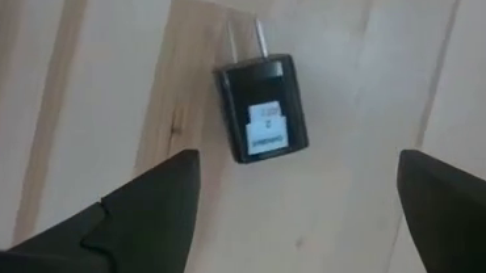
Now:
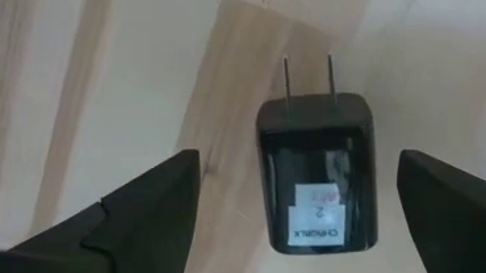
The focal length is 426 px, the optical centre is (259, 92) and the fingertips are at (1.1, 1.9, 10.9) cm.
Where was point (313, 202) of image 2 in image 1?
[262, 117]
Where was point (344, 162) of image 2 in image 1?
[280, 84]
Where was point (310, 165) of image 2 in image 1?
[257, 91]
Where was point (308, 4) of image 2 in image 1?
out of view
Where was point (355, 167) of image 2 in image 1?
[287, 87]
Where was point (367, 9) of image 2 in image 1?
out of view
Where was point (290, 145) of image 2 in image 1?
[241, 78]
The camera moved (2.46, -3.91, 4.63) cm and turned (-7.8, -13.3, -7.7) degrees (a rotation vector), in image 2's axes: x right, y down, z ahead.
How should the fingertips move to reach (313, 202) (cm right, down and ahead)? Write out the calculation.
Match in image 1: (262, 117)
Lens distortion: small
With the camera's turn undone = (262, 117) rotated by (7.8, 13.3, 7.7) degrees = (363, 66)
Disparity in y = 66 - 202 = -136 px
Pixels from centre = 66 - 92 = -26 px
Depth = (focal length * move down - pixels from centre * move ahead) / disparity = (426 * (-3.91) - (-26) * 4.63) / (-136) = (-1665.66 - (-120.38)) / (-136) = -1545.28 / (-136) = 11.4 cm
Right of the camera = (x - centre x) * depth / focal length = (313 - 259) * 11.4 / 426 = 1.4 cm
Down from the camera = (y - centre y) * depth / focal length = (202 - 92) * 11.4 / 426 = 2.9 cm
From the fingertips = (right, down, depth) - fingertips = (1.4, 2.9, 11.4) - (1.1, 1.9, 10.9) = (0.3, 1.0, 0.5) cm
Would closing now pinch that exact spot? maybe
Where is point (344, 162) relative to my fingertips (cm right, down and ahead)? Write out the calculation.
Match in image 1: (280, 84)
Lens distortion: small
With the camera's turn undone = (280, 84) rotated by (7.8, 13.3, 7.7) degrees = (388, 34)
Disparity in y = 34 - 162 = -128 px
Pixels from centre = 34 - 92 = -58 px
Depth = (focal length * move down - pixels from centre * move ahead) / disparity = (426 * (-3.91) - (-58) * 4.63) / (-128) = (-1665.66 - (-268.54)) / (-128) = -1397.12 / (-128) = 10.9 cm
Right of the camera = (x - centre x) * depth / focal length = (344 - 259) * 10.9 / 426 = 2.2 cm
Down from the camera = (y - centre y) * depth / focal length = (162 - 92) * 10.9 / 426 = 1.8 cm
From the fingertips = (right, down, depth) - fingertips = (2.2, 1.8, 10.9) - (1.1, 1.9, 10.9) = (1.1, -0.1, 0.0) cm
Would closing now pinch that exact spot? yes
